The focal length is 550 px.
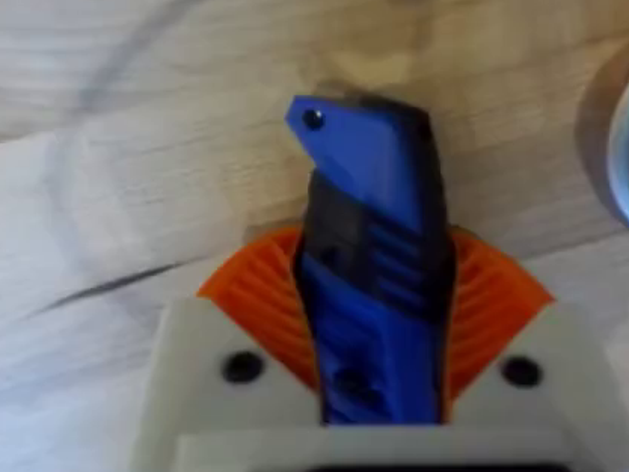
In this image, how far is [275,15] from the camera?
18.8 centimetres

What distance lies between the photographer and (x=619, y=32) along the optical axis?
0.182 metres

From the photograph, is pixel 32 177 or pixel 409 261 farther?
pixel 32 177

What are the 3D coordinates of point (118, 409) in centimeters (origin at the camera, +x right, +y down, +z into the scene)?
(-7.7, 6.9, 23.1)

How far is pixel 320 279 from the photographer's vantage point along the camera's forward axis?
185mm

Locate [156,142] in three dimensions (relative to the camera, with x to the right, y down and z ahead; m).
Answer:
(-0.055, -0.033, 0.202)

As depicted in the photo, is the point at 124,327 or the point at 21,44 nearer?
the point at 21,44

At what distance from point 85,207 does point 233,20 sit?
86 millimetres

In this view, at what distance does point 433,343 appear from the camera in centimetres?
17.8

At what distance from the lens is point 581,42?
0.602ft

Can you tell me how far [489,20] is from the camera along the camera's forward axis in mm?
184

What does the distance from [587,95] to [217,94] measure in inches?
5.17

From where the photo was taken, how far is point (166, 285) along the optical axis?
0.216 m

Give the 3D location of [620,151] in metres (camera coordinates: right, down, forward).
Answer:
(0.105, -0.029, 0.179)

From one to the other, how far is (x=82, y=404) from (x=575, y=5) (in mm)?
239

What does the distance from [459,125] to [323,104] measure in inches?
1.99

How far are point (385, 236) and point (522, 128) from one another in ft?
0.221

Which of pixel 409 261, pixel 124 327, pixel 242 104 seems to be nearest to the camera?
pixel 409 261

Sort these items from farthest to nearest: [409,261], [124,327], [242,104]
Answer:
[124,327]
[242,104]
[409,261]

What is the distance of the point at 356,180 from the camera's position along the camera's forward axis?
0.587 ft

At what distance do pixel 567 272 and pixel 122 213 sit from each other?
0.555 ft

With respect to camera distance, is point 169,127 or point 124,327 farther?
point 124,327

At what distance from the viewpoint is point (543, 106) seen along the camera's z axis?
19.0 cm
